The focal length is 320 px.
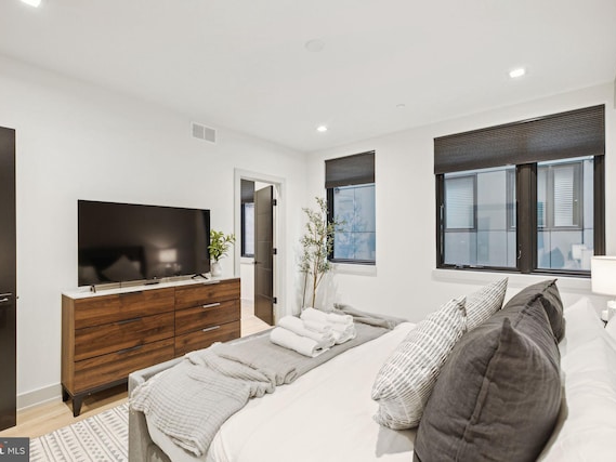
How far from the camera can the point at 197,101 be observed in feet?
10.4

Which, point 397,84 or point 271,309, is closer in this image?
point 397,84

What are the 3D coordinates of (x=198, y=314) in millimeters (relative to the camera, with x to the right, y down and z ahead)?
(-1097, 834, 3167)

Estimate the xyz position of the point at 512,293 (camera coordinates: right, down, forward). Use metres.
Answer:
(2.14, 0.66, 3.39)

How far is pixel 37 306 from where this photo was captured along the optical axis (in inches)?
98.2

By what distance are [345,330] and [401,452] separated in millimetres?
1064

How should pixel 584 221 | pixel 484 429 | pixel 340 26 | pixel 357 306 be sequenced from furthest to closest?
pixel 357 306
pixel 584 221
pixel 340 26
pixel 484 429

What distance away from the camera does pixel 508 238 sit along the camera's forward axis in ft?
11.6

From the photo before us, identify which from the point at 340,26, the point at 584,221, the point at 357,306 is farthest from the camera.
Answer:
the point at 357,306

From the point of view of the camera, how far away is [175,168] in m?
3.44

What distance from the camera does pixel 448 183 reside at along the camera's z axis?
3.91 meters

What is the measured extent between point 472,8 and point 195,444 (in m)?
2.64

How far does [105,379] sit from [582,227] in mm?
4474

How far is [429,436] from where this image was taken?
0.84m

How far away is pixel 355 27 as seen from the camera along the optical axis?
2092mm

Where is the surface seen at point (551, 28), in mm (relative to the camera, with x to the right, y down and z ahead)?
(1590, -1323, 2123)

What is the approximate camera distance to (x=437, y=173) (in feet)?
12.6

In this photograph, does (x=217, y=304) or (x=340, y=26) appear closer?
(x=340, y=26)

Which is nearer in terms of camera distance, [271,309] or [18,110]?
[18,110]

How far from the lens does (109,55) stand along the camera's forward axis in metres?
2.37

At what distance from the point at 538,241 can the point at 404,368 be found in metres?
3.15

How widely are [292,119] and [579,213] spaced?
121 inches

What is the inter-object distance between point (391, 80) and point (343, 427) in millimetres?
2680
